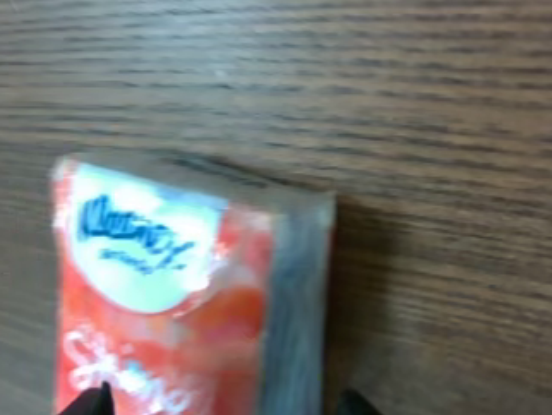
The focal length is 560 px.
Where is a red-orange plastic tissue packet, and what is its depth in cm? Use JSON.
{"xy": [196, 240], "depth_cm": 9.5}
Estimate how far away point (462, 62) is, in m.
0.095
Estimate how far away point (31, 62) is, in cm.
14.9
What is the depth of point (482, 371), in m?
0.103
